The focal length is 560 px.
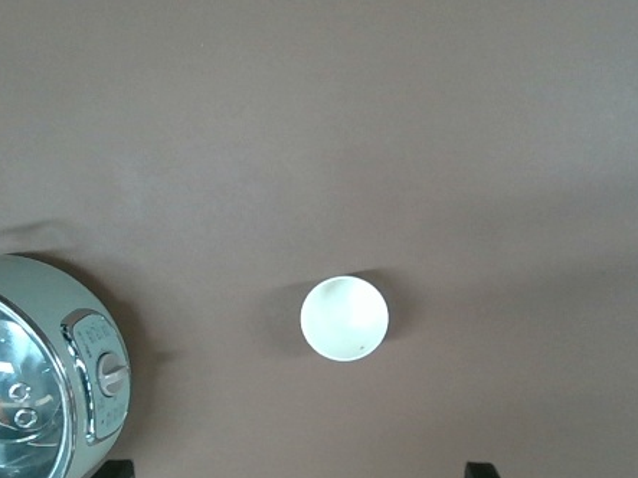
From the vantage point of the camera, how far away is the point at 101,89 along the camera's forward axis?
57.5 centimetres

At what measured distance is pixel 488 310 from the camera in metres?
0.563

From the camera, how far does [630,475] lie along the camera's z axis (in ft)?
1.848

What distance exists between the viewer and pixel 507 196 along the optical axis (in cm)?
55.6

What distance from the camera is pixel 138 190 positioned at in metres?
0.578

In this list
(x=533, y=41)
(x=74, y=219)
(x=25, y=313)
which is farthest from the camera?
(x=74, y=219)

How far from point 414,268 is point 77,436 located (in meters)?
0.347

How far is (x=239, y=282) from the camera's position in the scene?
57.7cm

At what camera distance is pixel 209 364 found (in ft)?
1.918

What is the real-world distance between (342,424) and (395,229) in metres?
0.213

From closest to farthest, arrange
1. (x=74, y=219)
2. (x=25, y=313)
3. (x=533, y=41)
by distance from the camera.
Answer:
1. (x=25, y=313)
2. (x=533, y=41)
3. (x=74, y=219)

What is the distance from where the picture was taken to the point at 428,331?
0.568 metres

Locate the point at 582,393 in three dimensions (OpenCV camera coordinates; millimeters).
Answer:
(275, 161, 562)

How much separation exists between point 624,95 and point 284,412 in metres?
0.467

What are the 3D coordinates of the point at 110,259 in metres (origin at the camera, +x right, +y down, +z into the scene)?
(-0.217, 0.022, 0.584)

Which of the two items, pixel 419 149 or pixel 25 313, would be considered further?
pixel 419 149

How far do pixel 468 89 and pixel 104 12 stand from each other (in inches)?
14.42

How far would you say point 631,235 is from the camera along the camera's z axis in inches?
21.69

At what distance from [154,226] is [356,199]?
20.8 centimetres

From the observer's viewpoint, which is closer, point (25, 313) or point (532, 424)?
point (25, 313)

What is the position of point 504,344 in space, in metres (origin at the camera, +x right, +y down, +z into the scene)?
(0.192, 0.110, 0.564)

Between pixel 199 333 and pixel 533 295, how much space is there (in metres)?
0.347
